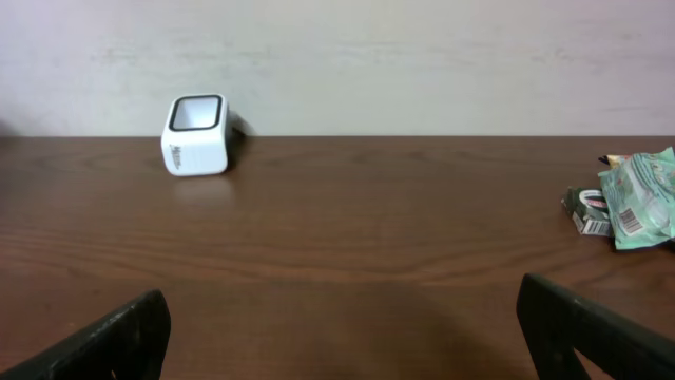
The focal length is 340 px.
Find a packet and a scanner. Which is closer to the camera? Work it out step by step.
Packet: at (636, 197), depth ~ 33.7 cm
Scanner: at (195, 134), depth ~ 46.7 cm
Depths: 33.7 < 46.7
Closer to the camera: packet
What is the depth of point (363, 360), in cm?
25.7
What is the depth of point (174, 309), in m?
0.300
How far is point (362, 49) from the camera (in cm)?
52.8
